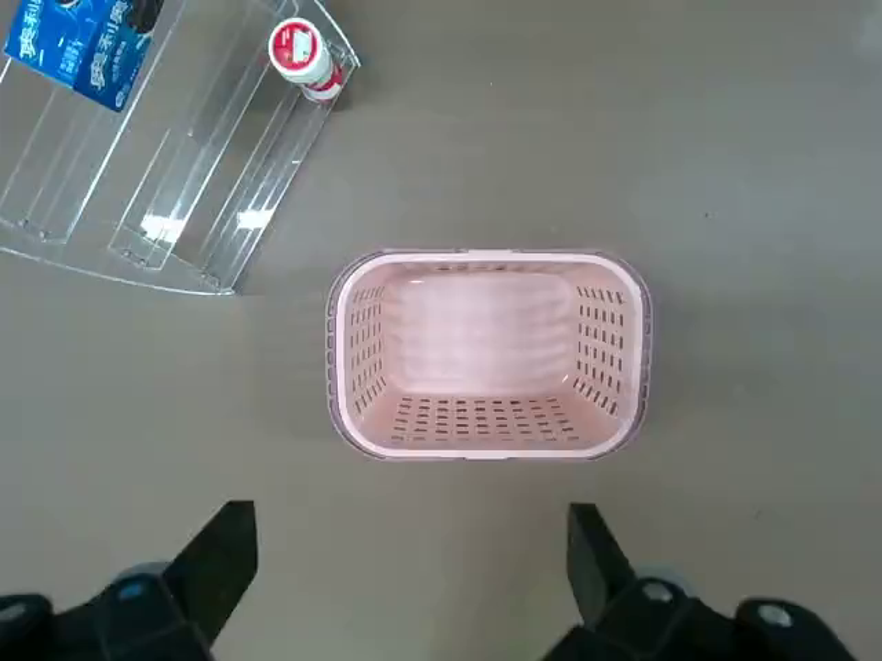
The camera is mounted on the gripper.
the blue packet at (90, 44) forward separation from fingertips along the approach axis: 25.2 centimeters
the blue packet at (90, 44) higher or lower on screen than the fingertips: higher
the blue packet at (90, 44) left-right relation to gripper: left
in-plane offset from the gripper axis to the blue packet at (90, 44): left by 25.0 centimeters, up by 23.1 centimeters
